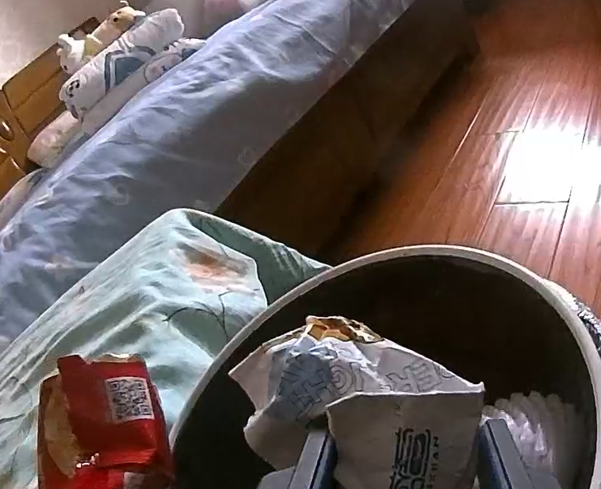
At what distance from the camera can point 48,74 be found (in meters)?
2.435

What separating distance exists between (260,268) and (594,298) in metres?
0.534

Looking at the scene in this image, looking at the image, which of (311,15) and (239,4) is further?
(239,4)

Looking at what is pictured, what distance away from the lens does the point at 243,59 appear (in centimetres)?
92.7

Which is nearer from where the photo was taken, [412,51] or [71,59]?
[412,51]

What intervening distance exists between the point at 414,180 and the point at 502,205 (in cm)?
28.1

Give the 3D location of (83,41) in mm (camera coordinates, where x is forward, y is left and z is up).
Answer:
(1742, 913, 831)

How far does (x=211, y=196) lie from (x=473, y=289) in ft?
2.244

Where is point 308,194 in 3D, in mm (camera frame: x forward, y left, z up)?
(1049, -16, 107)

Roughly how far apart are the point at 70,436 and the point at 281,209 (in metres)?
0.846

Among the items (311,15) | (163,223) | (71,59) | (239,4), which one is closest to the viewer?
(163,223)

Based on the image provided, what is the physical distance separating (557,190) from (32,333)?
926 millimetres

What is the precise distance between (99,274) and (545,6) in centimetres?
197.9

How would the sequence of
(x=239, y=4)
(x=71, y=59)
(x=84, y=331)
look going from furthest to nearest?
(x=239, y=4) > (x=71, y=59) > (x=84, y=331)

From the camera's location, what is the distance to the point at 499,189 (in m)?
0.983

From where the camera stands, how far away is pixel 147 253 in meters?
0.376

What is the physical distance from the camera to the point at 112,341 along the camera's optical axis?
11.73 inches

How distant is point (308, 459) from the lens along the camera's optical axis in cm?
9.6

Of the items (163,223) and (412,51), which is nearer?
(163,223)

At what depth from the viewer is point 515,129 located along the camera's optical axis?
111.6 centimetres

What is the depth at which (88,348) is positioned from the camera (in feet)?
1.046

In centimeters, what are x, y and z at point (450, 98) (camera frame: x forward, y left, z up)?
(142.2, -44.5, 46.3)

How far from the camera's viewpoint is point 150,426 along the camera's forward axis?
152mm
